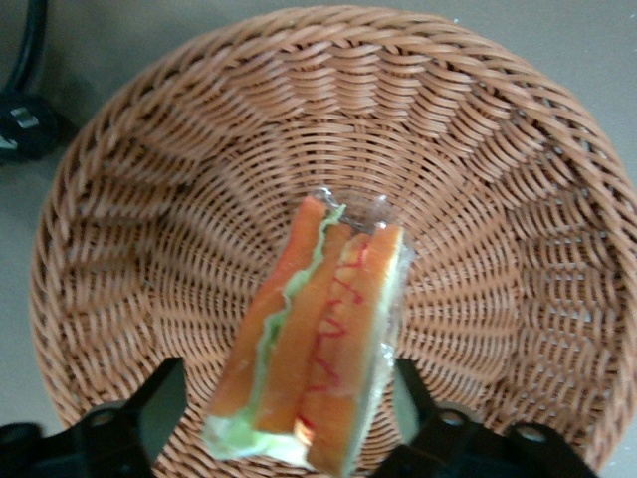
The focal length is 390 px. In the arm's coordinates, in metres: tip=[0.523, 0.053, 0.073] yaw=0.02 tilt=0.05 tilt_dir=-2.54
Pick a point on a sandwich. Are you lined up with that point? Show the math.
Sandwich: pixel (314, 384)
Where the gripper would land: (292, 367)
Gap right in the picture ≈ 0.012 m
Gap up in the picture ≈ 0.020 m, after correcting for the viewing angle (in raw pixels, the point is below the landing spot)
Picture right, in the arm's axes = (cos(yaw), sin(yaw)) = (cos(0.02), sin(0.02)) = (1.000, 0.020)
Picture up, in the arm's axes = (-sin(yaw), cos(yaw)) = (-0.020, 1.000)
Move = gap right × picture right + gap up × picture up = 0.012 × (1.000, 0.020) + 0.020 × (-0.020, 1.000) = (0.012, 0.020) m
Goal = tip + move = (0.523, 0.053) + (0.012, 0.020) = (0.535, 0.073) m
Length of the move = √(0.012² + 0.020²) = 0.023 m
Lined up (within 0.02 m)? 0.023 ≥ 0.02, so no
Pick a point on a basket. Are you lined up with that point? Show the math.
Basket: pixel (129, 250)
Where the gripper would land: (292, 367)
Gap right in the picture ≈ -0.094 m
Gap up in the picture ≈ 0.040 m
Picture right, in the arm's axes = (cos(yaw), sin(yaw)) = (cos(0.02), sin(0.02)) = (1.000, 0.020)
Picture up, in the arm's axes = (-sin(yaw), cos(yaw)) = (-0.020, 1.000)
Move = gap right × picture right + gap up × picture up = -0.094 × (1.000, 0.020) + 0.040 × (-0.020, 1.000) = (-0.095, 0.038) m
Goal = tip + move = (0.523, 0.053) + (-0.095, 0.038) = (0.428, 0.091) m
Length of the move = √((-0.095)² + 0.038²) = 0.102 m
Lined up (within 0.02 m)? 0.102 ≥ 0.02, so no
